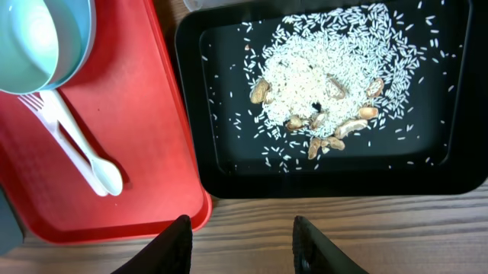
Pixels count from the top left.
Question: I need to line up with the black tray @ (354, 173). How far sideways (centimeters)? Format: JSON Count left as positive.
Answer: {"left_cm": -12.4}

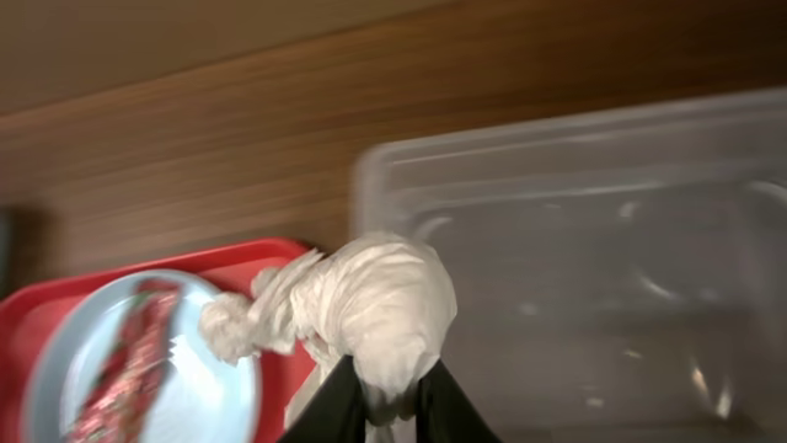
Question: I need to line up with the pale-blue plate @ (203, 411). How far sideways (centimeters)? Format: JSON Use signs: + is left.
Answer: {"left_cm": 13.9}

